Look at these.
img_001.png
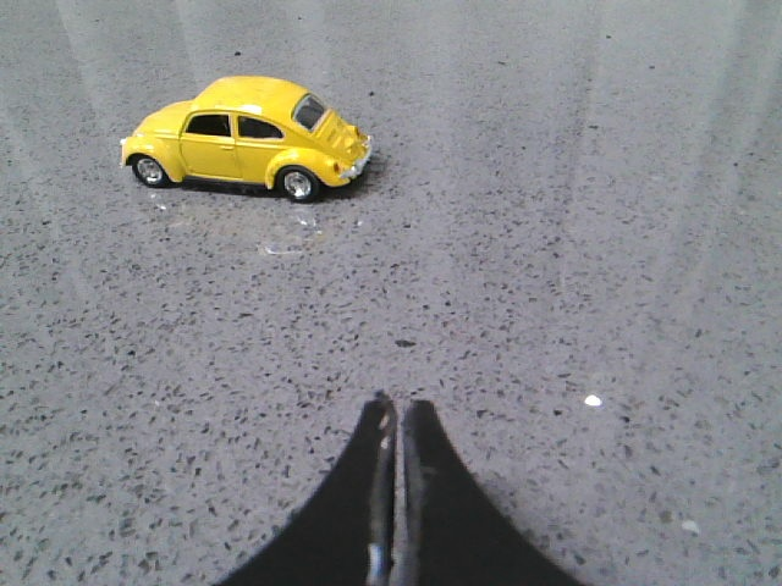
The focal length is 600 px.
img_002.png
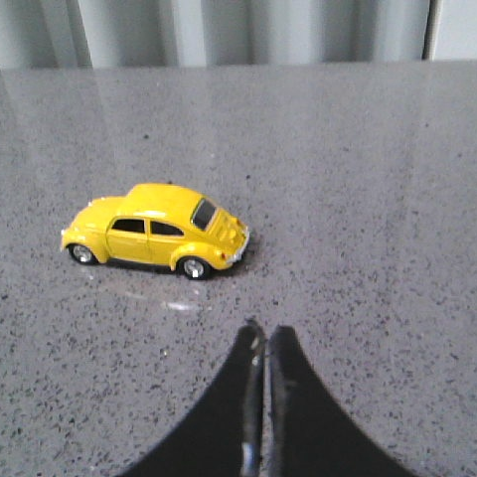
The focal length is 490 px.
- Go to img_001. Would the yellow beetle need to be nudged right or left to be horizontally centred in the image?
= right
